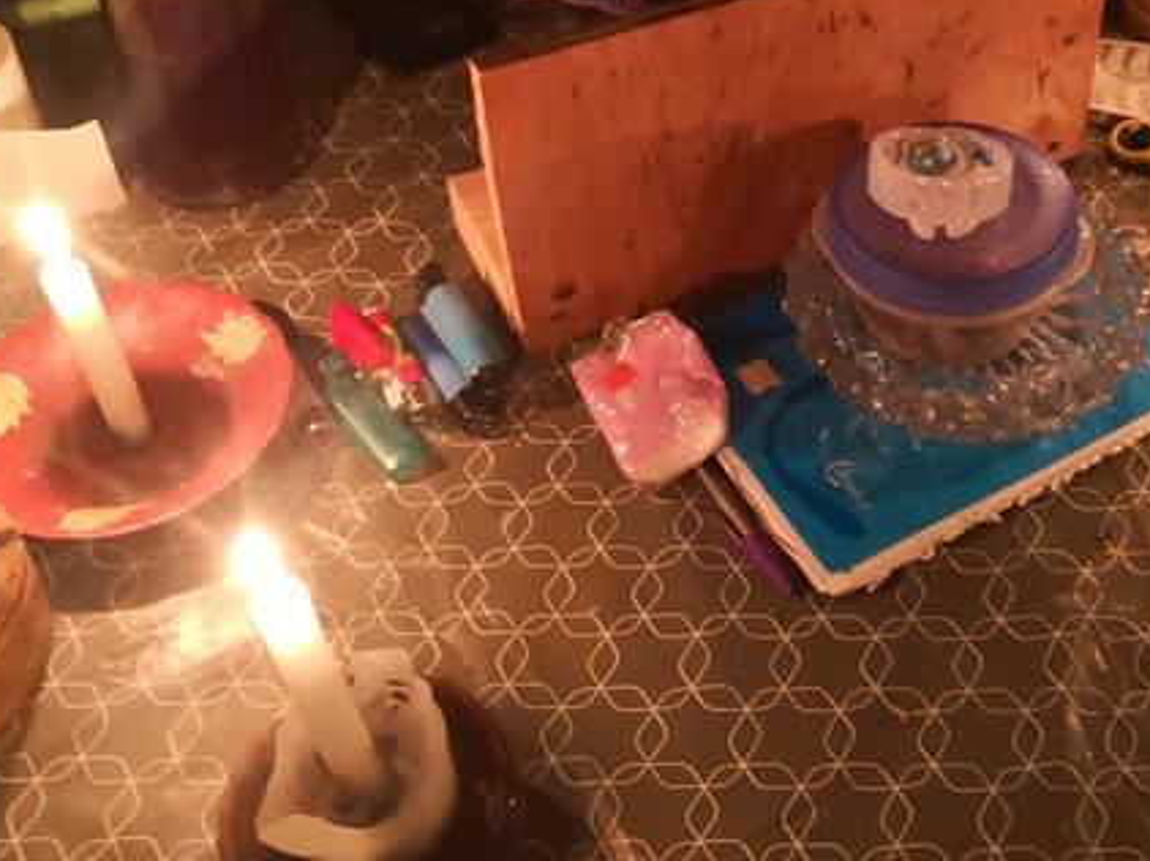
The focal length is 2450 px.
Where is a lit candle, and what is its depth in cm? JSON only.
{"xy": [306, 666], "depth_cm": 83.1}
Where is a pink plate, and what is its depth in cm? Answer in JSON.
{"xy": [69, 440], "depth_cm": 102.6}
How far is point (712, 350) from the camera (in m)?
1.06
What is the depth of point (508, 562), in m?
1.01
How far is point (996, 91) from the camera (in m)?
1.12
